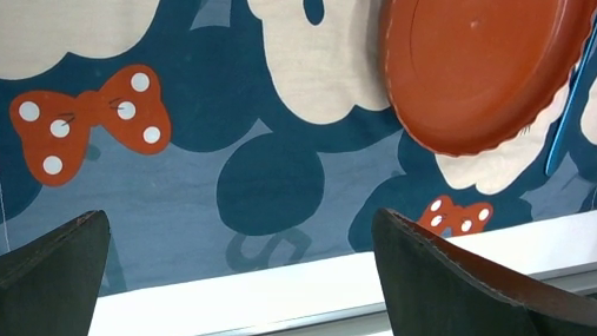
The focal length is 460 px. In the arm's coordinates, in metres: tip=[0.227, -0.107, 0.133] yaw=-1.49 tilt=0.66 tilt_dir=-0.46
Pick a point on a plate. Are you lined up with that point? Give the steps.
Plate: pixel (490, 10)
Spot straight below the gripper: (162, 133)
Offset right in the image ≈ 0.222 m
Offset up in the image ≈ 0.063 m
Image right, in the arm's axes = (cos(yaw), sin(yaw)) = (cos(-1.49), sin(-1.49)) = (0.081, -0.997)
Image up, in the arm's axes = (-sin(yaw), cos(yaw)) = (0.997, 0.081)
Move = offset right × image right + offset up × image up = 0.222 × (0.081, -0.997) + 0.063 × (0.997, 0.081) = (0.081, -0.216) m
Goal = tip + move = (0.227, -0.107) + (0.081, -0.216) = (0.308, -0.323) m
Length of the move = √(0.081² + (-0.216)²) = 0.231 m
Lined up (within 0.02 m)? 0.231 ≥ 0.02, so no
